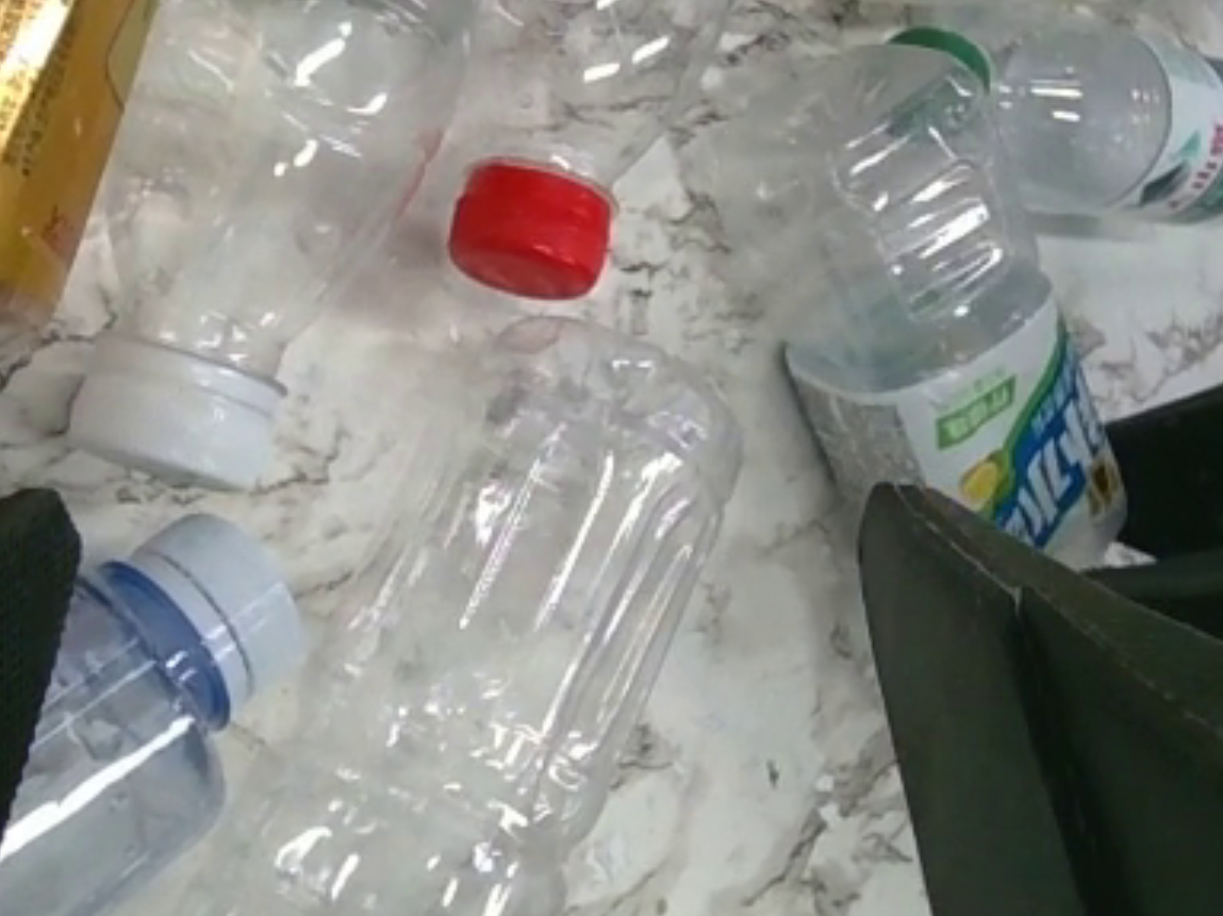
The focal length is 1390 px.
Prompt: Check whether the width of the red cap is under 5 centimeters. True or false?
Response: true

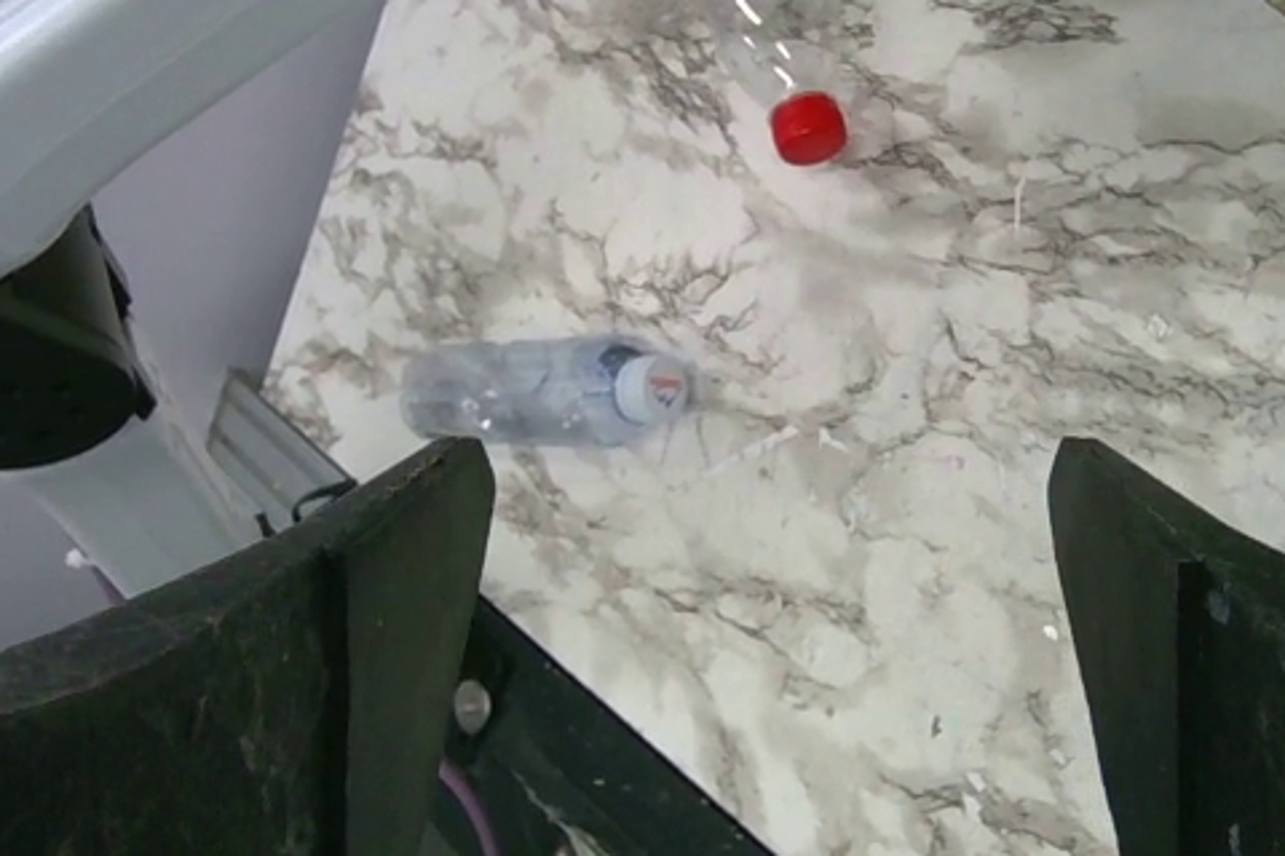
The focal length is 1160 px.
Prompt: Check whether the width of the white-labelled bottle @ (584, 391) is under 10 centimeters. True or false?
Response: true

